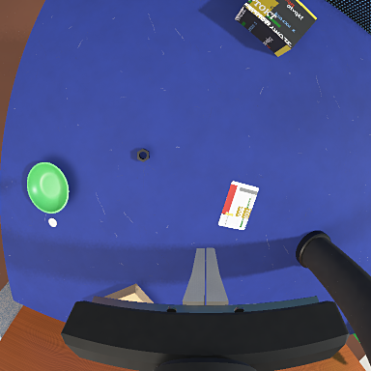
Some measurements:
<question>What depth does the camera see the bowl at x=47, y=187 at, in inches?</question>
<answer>14.0 inches.</answer>
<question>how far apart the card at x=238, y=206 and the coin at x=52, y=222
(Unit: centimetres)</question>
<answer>35.8 centimetres.</answer>
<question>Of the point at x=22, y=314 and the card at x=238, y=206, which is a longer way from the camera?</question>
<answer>The point at x=22, y=314.</answer>
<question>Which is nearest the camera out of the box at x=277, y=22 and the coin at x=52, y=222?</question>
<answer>The box.</answer>
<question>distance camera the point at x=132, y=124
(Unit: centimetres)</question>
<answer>34.5 centimetres.</answer>
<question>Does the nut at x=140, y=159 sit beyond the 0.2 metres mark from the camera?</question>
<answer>Yep.</answer>
